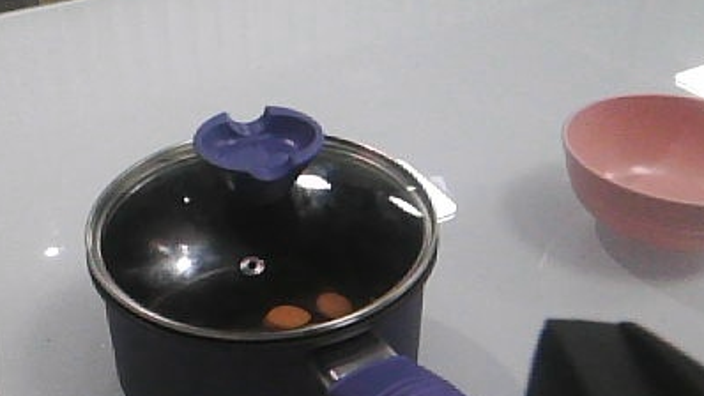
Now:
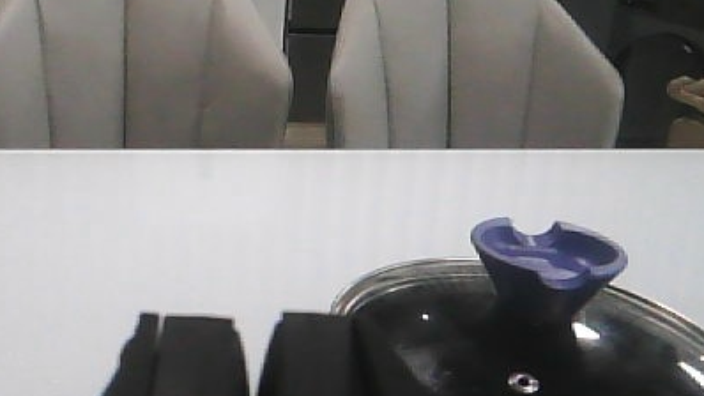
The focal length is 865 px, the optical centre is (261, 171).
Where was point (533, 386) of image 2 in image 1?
[260, 266]
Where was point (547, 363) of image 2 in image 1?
[274, 235]
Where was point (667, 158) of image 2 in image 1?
out of view
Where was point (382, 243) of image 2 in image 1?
[145, 96]
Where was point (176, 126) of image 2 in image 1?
out of view
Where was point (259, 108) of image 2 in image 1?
out of view
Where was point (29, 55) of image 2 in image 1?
out of view
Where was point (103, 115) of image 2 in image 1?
out of view
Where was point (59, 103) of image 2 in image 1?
out of view
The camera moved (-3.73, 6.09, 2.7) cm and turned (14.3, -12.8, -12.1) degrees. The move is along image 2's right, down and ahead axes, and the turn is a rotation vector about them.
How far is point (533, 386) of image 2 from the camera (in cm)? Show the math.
Same point in image 1: (260, 266)
Lens distortion: small
Without the rotation = (260, 266) rotated by (-14.3, 12.8, 12.1) degrees = (416, 519)
Parallax in y = 519 − 386 = 133 px
Pixels from centre = 519 − 171 = 348 px
Depth = (focal length × move down − pixels from centre × move ahead) / parallax = (865 × 6.09 − 348 × 2.7) / 133 = (5267.85 − 939.6) / 133 = 4328.25 / 133 = 32.5 cm
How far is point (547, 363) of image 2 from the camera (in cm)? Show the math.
Same point in image 1: (274, 235)
Lens distortion: small
Without the rotation = (274, 235) rotated by (-14.3, 12.8, 12.1) degrees = (437, 488)
Parallax in y = 488 − 363 = 125 px
Pixels from centre = 488 − 171 = 317 px
Depth = (focal length × move down − pixels from centre × move ahead) / parallax = (865 × 6.09 − 317 × 2.7) / 125 = (5267.85 − 855.9) / 125 = 4411.95 / 125 = 35.3 cm
